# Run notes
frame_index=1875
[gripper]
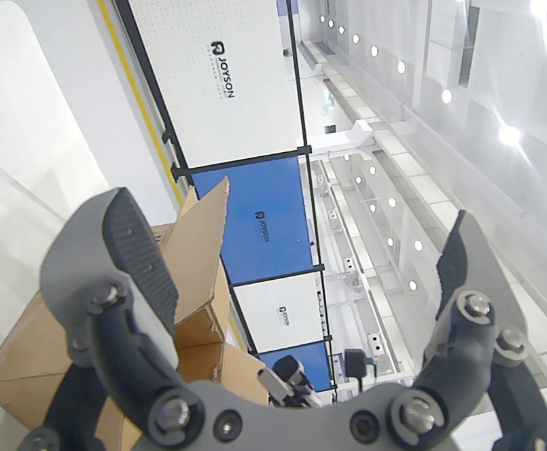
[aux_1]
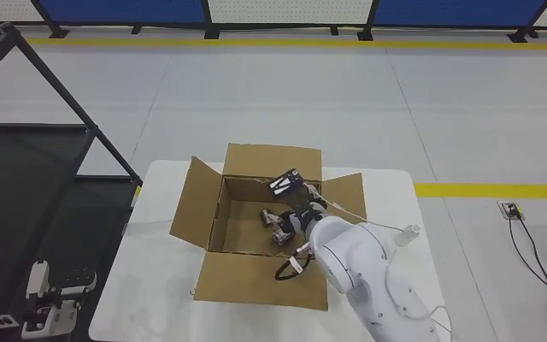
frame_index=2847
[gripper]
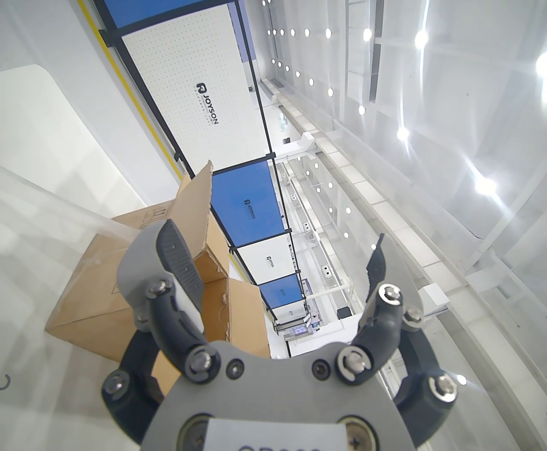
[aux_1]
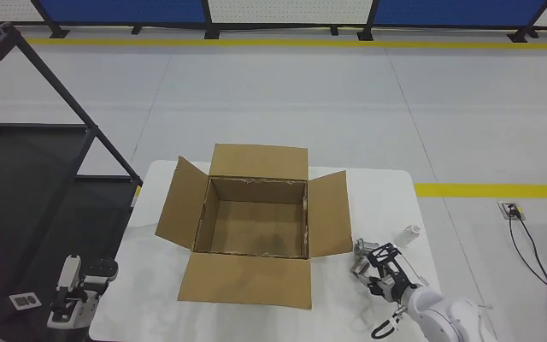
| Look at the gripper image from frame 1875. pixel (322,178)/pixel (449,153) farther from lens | pixel (322,178) |
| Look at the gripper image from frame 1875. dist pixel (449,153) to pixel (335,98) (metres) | 3.62 |
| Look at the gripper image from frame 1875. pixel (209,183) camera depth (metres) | 2.93 |
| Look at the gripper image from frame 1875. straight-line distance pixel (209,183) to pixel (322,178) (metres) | 6.03 |
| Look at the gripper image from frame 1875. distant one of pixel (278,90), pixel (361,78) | pixel (361,78) |
